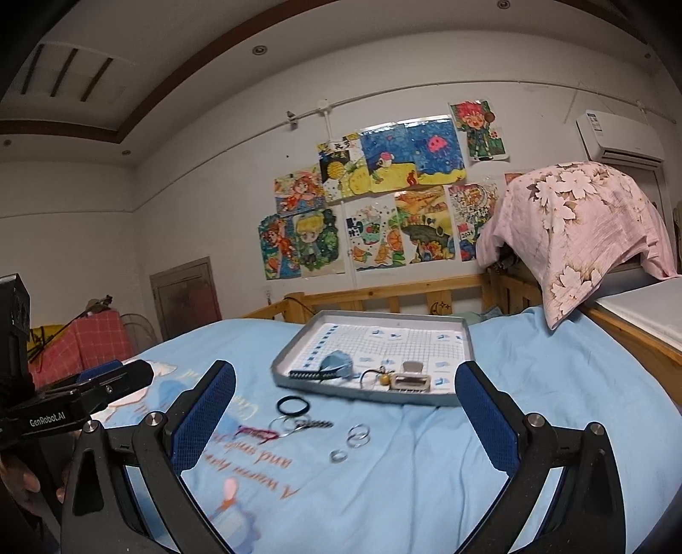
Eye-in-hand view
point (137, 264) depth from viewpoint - 7 feet.
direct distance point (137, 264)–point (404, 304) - 8 feet.
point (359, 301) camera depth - 4 feet.
